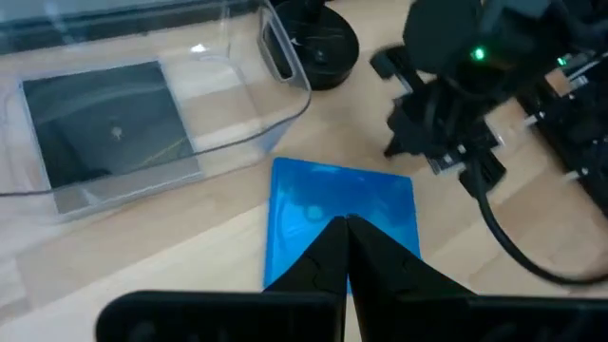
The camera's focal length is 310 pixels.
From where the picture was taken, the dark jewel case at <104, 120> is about 30.3 centimeters away.
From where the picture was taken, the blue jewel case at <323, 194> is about 35.2 centimeters away.
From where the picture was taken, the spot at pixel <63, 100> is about 29.7 centimeters away.
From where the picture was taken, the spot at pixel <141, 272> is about 26.7 centimeters away.
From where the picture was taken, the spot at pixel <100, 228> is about 27.0 centimeters away.
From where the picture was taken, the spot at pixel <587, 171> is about 48.4 centimeters away.
